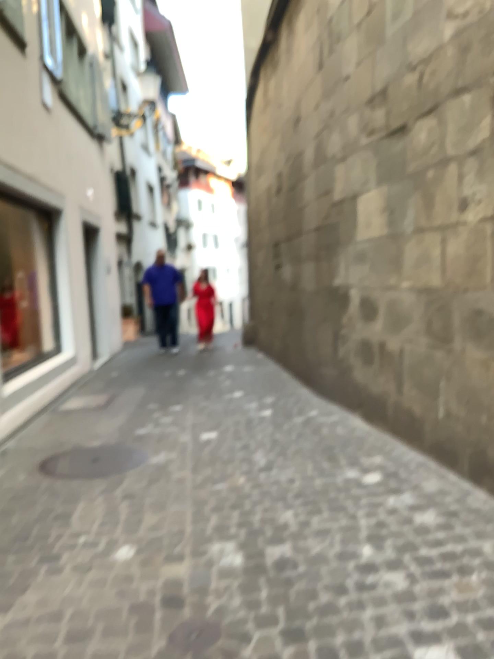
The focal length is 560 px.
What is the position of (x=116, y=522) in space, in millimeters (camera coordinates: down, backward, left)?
(1010, -2805, 656)

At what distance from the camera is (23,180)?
4.66m

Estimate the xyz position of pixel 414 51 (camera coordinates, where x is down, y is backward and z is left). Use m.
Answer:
(-1.63, -3.36, -1.02)

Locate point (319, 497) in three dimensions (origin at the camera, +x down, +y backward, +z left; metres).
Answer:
(0.92, -2.92, -0.38)

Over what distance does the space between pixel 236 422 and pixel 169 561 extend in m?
2.20

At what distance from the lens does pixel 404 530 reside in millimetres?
2475

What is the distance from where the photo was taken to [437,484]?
9.60 ft

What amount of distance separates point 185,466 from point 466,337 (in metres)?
1.89

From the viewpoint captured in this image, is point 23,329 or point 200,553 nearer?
point 200,553

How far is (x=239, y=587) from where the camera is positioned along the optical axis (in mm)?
2150

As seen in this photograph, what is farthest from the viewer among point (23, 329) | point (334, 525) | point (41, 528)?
point (23, 329)

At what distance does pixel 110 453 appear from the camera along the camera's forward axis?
3916 millimetres

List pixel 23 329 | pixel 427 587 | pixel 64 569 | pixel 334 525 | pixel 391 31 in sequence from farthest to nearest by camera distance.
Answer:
pixel 23 329, pixel 391 31, pixel 334 525, pixel 64 569, pixel 427 587

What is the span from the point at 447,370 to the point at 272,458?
4.01 ft

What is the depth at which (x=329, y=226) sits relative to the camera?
4.82 m

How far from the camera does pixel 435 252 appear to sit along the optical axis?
3.21m

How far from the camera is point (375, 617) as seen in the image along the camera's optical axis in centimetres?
189

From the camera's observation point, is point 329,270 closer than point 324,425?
No

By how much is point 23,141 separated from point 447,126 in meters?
3.56

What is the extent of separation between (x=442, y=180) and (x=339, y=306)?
1683 mm

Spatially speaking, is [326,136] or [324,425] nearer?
[324,425]

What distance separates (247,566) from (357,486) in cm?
93

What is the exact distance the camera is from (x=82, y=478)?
3.43m
